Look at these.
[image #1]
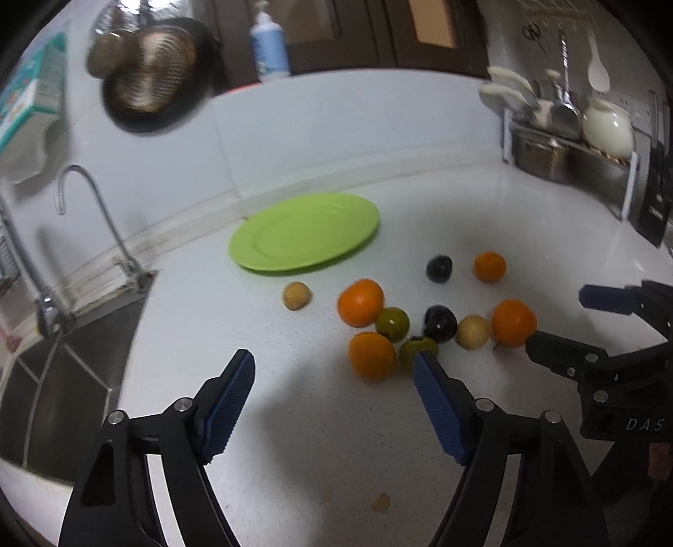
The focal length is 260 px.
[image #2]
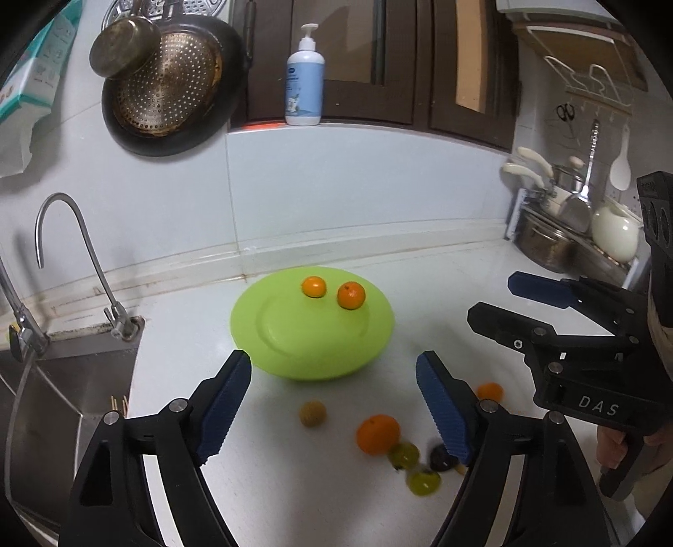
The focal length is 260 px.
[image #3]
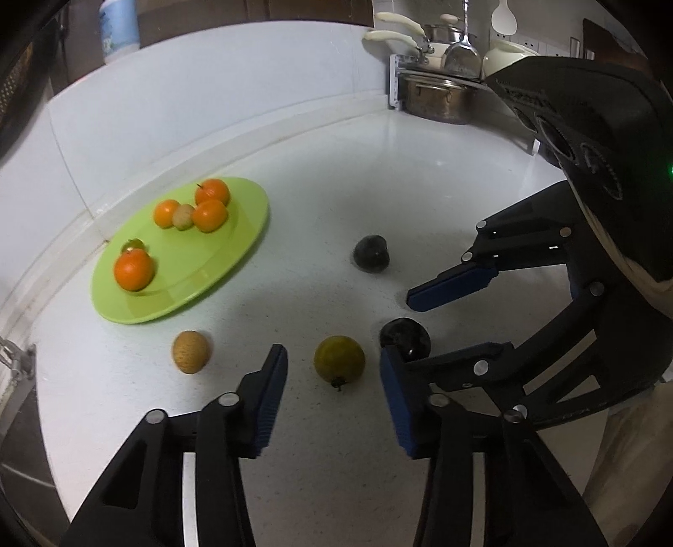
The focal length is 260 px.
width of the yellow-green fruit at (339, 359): 0.029m
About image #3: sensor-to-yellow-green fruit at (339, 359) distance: 0.130m
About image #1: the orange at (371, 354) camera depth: 0.169m
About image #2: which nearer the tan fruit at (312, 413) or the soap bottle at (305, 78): the tan fruit
